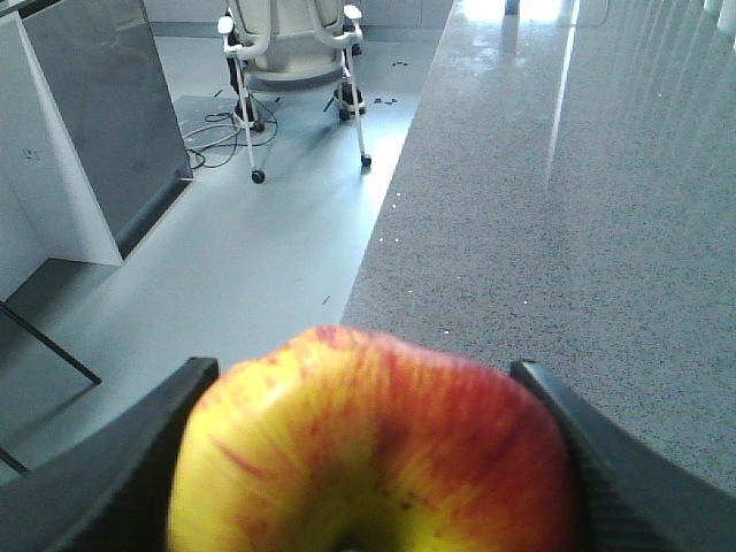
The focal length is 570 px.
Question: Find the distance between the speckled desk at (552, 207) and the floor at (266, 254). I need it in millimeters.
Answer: About 1483 mm.

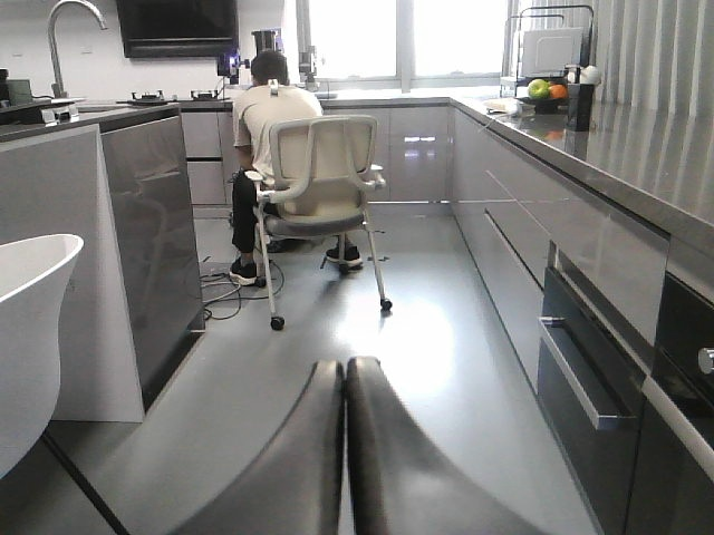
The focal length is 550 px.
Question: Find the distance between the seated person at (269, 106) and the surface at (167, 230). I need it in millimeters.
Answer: About 780 mm.

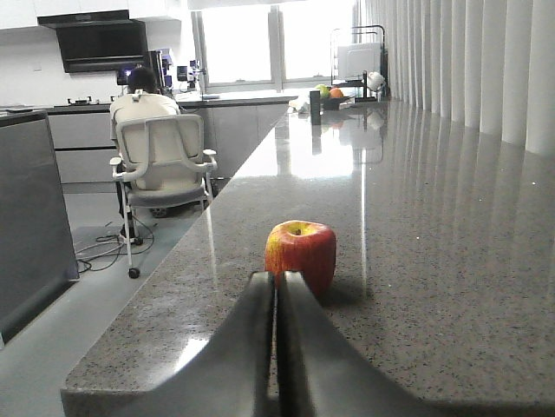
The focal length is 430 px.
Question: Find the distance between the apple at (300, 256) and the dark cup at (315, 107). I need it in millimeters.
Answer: About 1421 mm.

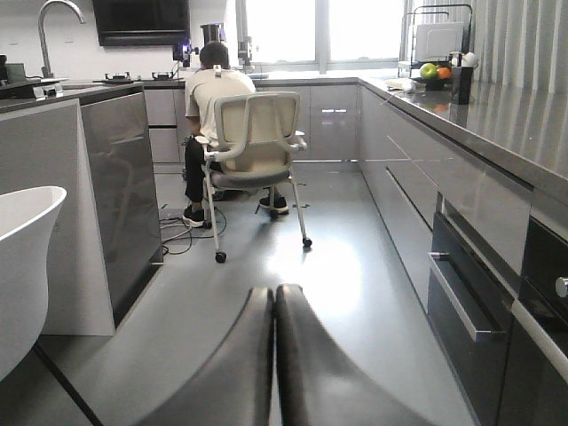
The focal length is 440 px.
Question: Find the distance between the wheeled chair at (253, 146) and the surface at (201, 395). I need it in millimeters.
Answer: About 2161 mm.

